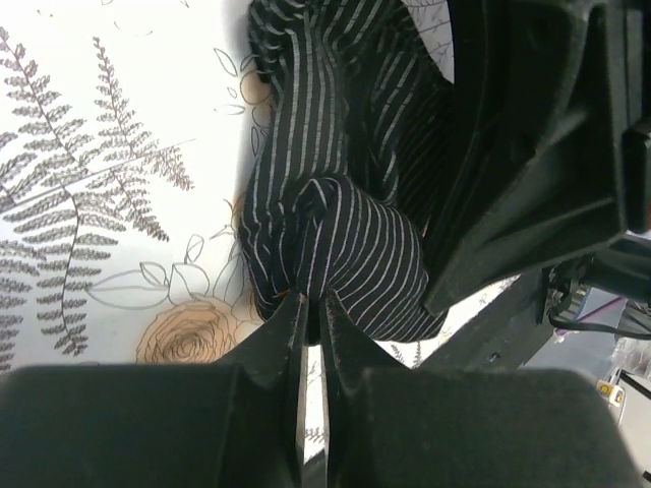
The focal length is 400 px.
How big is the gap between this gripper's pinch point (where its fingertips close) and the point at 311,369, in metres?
0.068

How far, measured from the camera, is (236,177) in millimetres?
142

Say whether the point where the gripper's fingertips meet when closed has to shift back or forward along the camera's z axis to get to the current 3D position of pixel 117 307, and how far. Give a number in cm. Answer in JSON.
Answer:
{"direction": "back", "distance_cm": 1.9}

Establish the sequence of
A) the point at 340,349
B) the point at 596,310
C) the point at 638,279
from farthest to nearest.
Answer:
the point at 596,310
the point at 638,279
the point at 340,349

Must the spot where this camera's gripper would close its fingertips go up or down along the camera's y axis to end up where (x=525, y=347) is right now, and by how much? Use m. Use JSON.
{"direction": "down", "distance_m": 0.082}

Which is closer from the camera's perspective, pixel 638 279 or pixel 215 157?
pixel 215 157

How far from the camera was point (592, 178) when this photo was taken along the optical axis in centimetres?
14.0

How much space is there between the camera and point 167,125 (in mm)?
122

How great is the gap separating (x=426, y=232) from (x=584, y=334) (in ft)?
1.645

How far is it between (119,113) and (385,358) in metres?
0.098

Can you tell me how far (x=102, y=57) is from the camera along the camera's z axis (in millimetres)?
107

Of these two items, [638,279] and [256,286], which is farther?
[638,279]

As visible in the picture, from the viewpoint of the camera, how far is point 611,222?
0.148m

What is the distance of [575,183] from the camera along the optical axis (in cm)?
14.5

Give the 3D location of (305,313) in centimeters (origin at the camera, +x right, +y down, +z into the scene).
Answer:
(-0.4, 2.1, 12.8)

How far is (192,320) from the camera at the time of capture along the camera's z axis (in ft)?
0.491

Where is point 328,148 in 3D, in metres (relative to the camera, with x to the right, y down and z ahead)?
(0.004, -0.035, 0.140)

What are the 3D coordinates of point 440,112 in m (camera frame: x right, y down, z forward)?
(0.049, -0.054, 0.159)

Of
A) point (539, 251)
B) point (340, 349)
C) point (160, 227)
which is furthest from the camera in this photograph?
point (539, 251)

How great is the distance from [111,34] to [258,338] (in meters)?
0.090

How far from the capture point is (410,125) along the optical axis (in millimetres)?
153

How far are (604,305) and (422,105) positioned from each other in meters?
0.505

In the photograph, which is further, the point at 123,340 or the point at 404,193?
the point at 404,193

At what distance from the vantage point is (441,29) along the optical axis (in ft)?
0.604

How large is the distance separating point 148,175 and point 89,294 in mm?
41

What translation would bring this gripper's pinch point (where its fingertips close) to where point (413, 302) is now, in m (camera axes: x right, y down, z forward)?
(0.041, 0.004, 0.014)

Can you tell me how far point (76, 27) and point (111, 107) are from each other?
0.066 ft
